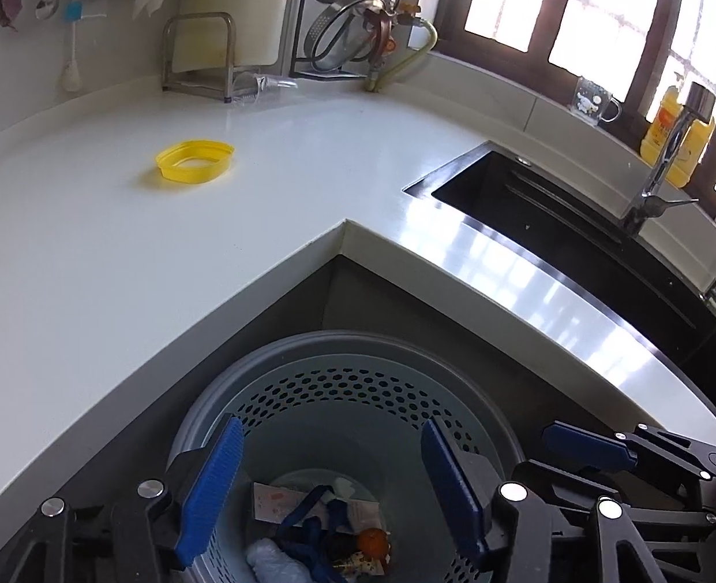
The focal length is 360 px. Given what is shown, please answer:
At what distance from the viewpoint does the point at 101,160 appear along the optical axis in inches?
12.28

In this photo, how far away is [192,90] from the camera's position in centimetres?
54.3

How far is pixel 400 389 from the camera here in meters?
0.32

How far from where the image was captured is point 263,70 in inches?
19.00

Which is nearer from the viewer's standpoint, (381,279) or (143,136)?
(381,279)

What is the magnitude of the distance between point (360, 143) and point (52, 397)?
1.448 feet

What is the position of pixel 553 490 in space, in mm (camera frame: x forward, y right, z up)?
(119, 88, -83)

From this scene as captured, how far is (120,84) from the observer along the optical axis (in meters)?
0.49

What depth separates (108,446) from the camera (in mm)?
152

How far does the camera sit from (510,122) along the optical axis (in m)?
0.67

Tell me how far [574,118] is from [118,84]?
92.0 centimetres

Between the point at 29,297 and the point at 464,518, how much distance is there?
0.27 meters

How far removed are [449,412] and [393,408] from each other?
0.198ft

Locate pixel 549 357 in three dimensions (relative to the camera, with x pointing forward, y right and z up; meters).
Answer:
(0.250, 0.154, -0.049)

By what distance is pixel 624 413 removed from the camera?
224mm

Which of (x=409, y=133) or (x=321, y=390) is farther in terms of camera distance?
(x=409, y=133)

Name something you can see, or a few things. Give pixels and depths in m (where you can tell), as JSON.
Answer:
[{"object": "yellow lid", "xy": [195, 159]}, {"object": "table", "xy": [44, 291], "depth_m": 0.169}, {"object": "blue strap", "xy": [312, 551], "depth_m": 0.301}, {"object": "bin", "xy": [500, 441], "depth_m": 0.256}]
